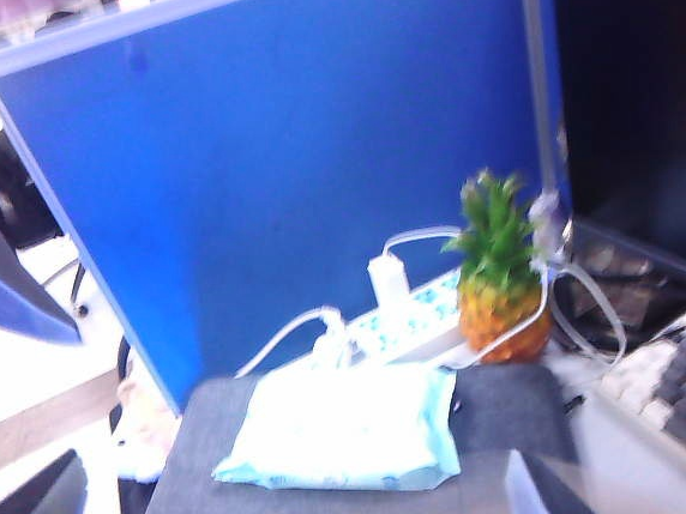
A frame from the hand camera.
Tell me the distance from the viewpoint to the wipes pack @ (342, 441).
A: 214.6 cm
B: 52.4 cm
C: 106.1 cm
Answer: B: 52.4 cm
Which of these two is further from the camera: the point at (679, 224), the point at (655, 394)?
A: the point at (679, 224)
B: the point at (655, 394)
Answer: B: the point at (655, 394)
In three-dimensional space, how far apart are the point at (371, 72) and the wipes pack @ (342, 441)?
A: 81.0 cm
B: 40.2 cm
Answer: B: 40.2 cm
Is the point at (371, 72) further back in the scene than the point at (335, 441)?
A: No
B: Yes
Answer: B: Yes
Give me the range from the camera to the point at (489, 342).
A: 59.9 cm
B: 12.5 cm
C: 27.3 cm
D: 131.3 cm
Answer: A: 59.9 cm
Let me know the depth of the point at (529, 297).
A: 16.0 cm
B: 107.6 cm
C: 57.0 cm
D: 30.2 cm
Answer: C: 57.0 cm
